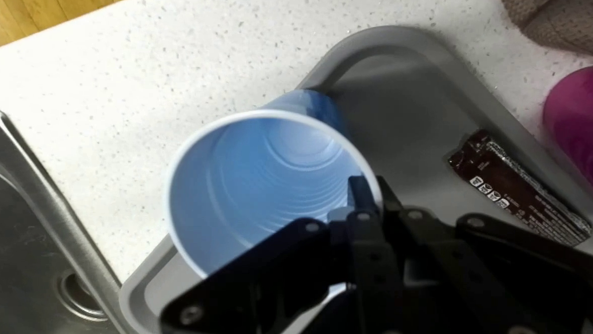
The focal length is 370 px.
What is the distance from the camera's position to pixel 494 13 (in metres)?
0.237

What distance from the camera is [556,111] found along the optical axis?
242mm

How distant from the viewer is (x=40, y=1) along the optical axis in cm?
116.5

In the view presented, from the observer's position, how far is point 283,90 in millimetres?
281

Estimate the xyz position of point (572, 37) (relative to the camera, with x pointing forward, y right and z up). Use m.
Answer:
(0.222, 0.170, 0.080)

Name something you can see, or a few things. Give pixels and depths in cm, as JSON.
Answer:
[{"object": "brown wrapped bar", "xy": [519, 188], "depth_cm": 26.2}]

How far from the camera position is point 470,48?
0.249 meters

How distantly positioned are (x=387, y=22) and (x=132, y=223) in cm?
29.4

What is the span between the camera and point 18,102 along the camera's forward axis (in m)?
0.318

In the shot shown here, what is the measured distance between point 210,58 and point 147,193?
14.6 centimetres

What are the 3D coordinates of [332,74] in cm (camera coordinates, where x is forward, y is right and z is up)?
(25.5, 2.5, 6.5)

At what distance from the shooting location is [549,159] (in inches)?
10.21

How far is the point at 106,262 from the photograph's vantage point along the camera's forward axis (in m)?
0.394

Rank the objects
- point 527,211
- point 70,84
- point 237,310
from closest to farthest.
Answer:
point 237,310
point 527,211
point 70,84

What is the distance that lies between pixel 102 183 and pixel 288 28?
0.226m

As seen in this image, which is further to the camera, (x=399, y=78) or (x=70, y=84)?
(x=70, y=84)

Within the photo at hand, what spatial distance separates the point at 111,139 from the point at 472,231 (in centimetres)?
30.2

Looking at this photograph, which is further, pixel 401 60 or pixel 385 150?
pixel 385 150
